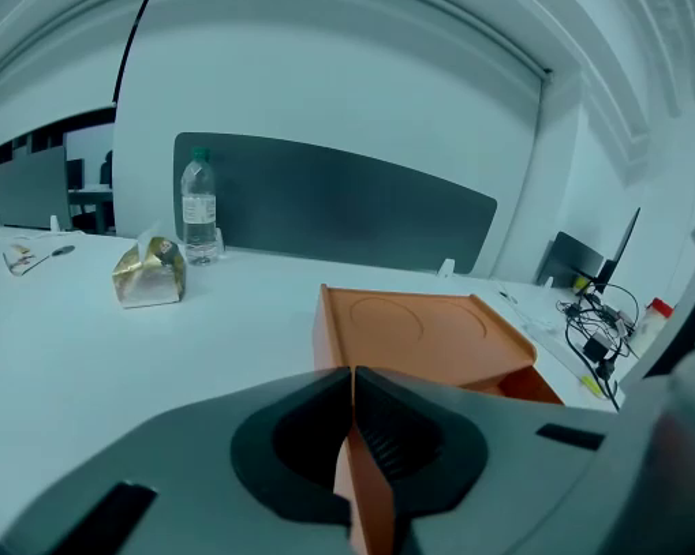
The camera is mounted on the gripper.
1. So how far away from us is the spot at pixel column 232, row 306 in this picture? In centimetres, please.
29.9 centimetres
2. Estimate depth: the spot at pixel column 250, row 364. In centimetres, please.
22.0 centimetres
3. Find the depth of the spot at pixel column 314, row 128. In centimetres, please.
57.0 centimetres
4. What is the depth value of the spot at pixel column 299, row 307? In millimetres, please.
335 millimetres
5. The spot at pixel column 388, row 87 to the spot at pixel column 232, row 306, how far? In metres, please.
0.791 metres
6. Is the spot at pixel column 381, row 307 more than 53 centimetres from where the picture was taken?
no
